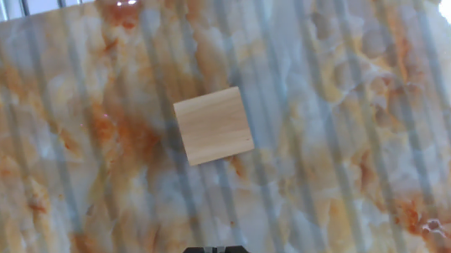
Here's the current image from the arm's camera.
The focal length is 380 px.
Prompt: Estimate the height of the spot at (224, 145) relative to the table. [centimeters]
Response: Its height is 6.0 centimetres.

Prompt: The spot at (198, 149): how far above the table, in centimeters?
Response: Its height is 6.0 centimetres.

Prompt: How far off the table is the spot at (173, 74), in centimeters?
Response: It's 0.0 centimetres up.

